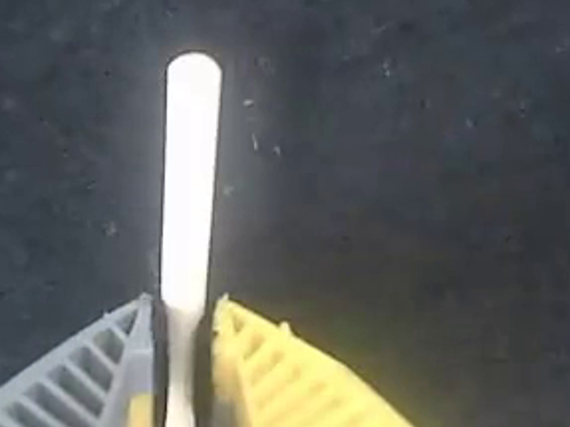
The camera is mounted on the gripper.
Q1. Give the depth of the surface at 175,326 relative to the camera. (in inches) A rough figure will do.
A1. 5 in or so.

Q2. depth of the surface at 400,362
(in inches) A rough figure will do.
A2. 6 in.

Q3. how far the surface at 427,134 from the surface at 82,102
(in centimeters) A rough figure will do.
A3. My estimate is 5 cm.

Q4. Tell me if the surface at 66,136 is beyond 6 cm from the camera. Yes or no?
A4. yes

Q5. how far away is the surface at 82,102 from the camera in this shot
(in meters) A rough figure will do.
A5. 0.13 m or so.

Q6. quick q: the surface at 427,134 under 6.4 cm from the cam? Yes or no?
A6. no

